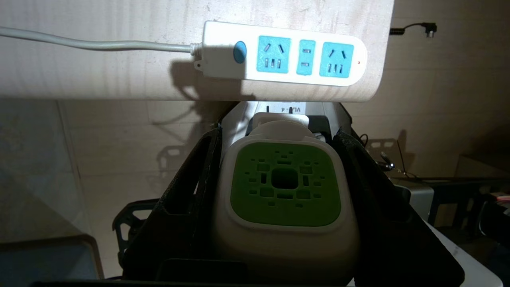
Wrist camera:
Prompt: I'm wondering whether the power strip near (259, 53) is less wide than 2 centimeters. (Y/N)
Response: N

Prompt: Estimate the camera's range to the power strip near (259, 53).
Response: 25.7 centimeters

